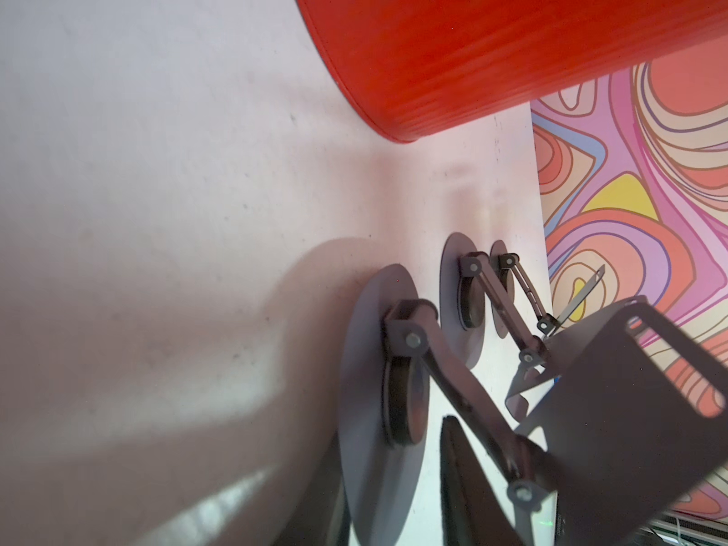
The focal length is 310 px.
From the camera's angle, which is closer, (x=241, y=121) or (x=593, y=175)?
(x=241, y=121)

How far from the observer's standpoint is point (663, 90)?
1.495 ft

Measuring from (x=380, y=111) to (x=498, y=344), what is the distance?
214mm

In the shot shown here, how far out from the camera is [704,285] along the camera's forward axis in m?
0.492

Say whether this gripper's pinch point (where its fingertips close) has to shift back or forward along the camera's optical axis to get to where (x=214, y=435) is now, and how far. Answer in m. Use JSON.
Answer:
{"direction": "back", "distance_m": 0.027}

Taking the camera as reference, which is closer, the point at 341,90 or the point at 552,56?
the point at 552,56

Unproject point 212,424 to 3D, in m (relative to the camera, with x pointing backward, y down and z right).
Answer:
(-0.069, 0.030, -0.032)

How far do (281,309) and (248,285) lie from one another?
0.44 inches

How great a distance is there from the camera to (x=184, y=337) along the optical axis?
0.065 m

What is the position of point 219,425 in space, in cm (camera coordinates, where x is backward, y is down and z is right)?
(-7.0, 3.1, -3.1)

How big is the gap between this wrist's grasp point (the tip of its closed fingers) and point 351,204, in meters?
0.075

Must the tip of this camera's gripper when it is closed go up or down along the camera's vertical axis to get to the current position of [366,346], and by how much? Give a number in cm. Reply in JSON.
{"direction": "up", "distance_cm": 2.8}

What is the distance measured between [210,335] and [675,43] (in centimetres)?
14.7

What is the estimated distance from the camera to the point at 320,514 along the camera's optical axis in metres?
0.063

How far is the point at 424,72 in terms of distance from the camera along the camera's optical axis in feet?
0.323

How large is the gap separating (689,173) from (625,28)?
614 millimetres

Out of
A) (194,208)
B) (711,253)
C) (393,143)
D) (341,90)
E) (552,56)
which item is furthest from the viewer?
(711,253)

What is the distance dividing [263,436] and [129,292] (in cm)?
4.3

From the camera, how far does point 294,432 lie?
0.279 ft

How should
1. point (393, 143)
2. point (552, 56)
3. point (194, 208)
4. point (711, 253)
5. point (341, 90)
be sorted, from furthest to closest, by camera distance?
point (711, 253) → point (393, 143) → point (341, 90) → point (552, 56) → point (194, 208)

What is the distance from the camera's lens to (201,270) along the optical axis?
6.8 centimetres

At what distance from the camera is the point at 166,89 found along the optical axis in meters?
0.064

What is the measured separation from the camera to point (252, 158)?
0.078m

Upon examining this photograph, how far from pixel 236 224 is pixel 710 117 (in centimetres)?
70.9

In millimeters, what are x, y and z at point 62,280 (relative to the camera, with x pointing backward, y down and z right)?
(-52, 1, -47)

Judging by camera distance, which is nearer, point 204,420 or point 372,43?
point 204,420

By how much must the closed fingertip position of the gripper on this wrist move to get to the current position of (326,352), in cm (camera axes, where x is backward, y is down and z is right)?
(0.0, -2.6, -1.8)
